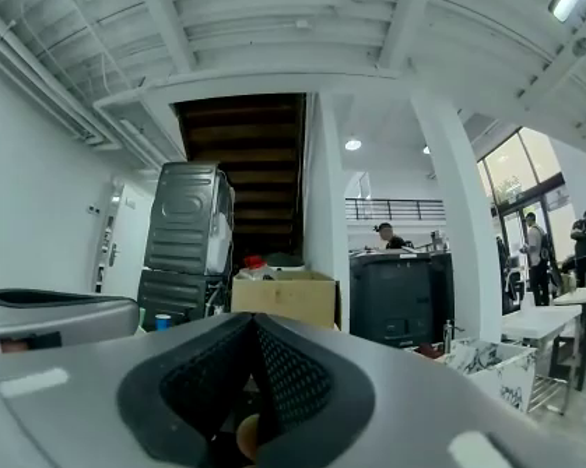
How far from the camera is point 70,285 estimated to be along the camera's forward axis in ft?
5.413

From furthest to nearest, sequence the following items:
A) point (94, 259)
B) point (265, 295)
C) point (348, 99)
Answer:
point (348, 99)
point (94, 259)
point (265, 295)

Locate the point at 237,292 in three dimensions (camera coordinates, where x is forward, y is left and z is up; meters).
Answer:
(1.022, 0.273, -0.299)

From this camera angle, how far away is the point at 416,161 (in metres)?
6.082

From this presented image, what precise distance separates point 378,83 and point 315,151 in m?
0.826

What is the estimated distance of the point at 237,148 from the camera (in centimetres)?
214.7

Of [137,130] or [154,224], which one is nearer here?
[154,224]

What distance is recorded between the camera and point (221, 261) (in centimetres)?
147.0

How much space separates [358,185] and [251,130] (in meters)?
5.488

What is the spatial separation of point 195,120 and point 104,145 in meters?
1.255

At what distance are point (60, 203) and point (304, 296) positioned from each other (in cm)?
266.4

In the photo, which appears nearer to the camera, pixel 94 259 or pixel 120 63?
pixel 120 63

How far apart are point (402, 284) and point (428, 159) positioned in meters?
6.553

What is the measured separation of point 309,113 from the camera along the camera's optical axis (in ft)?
6.733

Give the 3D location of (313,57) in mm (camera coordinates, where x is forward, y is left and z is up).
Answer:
(1387, -219, 1405)

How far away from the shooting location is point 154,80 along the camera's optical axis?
125.2cm

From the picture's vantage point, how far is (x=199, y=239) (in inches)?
51.95

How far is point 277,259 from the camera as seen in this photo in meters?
1.983

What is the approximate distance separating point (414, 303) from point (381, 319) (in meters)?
0.265

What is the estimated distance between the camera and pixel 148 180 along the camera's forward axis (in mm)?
2954

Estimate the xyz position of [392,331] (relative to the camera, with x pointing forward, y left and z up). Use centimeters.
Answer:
(129.9, -65.2, -63.6)

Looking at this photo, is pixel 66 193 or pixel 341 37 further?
pixel 66 193

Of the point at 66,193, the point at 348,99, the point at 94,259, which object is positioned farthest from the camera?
the point at 348,99
